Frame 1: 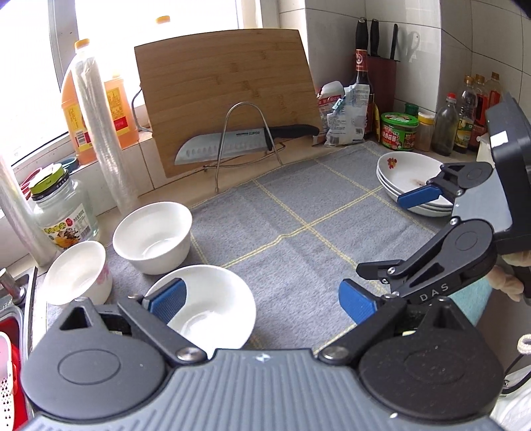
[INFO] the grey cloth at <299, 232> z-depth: 13.9 inches.
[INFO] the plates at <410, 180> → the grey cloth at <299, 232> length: 10.1 inches.
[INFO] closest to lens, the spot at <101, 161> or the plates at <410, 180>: The spot at <101, 161>.
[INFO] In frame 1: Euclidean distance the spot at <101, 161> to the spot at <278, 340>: 15.0 inches.
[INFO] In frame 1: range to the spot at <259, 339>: 9.2 inches.
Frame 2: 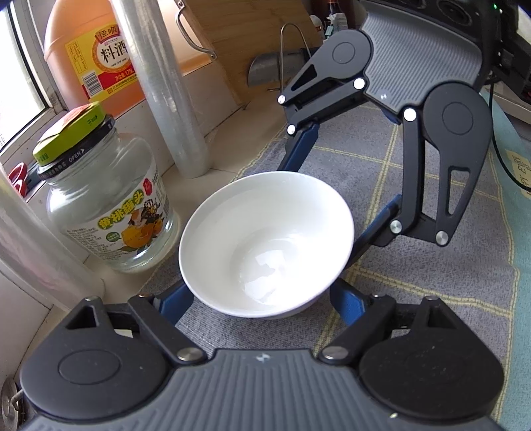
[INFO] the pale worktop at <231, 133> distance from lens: 14.5 inches.
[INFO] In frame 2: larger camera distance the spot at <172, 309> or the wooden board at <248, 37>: The wooden board at <248, 37>.
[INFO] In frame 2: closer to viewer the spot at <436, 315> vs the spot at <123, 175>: The spot at <436, 315>.
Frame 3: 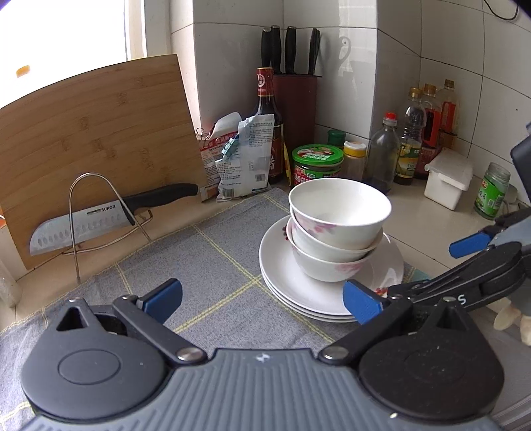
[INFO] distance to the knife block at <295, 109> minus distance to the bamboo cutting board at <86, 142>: 8.3 inches.
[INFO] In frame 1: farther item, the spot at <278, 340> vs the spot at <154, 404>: The spot at <278, 340>.
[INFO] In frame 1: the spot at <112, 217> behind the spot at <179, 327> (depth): 7.6 inches.
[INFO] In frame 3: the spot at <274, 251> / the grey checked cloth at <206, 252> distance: 4.4 inches.
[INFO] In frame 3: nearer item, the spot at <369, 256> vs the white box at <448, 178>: The spot at <369, 256>.
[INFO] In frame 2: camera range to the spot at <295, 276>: 6.5 inches.
